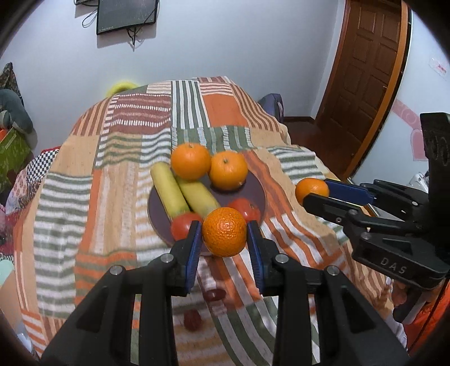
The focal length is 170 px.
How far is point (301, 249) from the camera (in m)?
0.22
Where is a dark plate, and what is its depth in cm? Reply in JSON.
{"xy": [260, 194], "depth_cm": 28.7}
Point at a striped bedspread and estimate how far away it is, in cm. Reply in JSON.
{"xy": [117, 175], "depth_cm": 29.0}
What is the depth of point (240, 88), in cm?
63.8
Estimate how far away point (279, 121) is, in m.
1.43
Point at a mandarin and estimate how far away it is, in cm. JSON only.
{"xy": [224, 232], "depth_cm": 11.1}
